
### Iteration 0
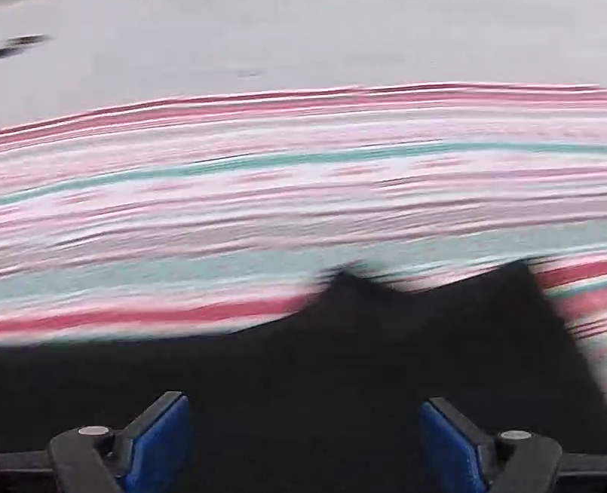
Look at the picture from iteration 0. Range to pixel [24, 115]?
52.6cm

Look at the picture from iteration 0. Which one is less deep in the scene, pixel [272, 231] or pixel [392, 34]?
Pixel [272, 231]


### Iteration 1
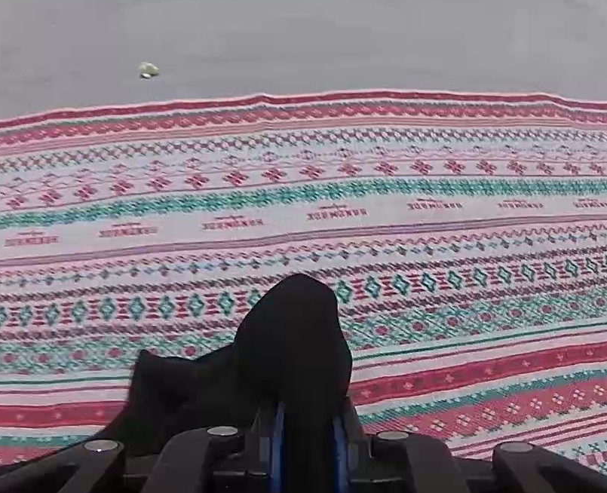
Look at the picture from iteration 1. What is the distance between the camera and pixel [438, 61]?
53.3cm

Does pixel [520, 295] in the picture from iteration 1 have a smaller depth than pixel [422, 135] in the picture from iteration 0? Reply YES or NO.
YES

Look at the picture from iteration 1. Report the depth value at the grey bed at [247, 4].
64.1cm

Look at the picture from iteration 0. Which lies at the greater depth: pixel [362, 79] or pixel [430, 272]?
Pixel [362, 79]

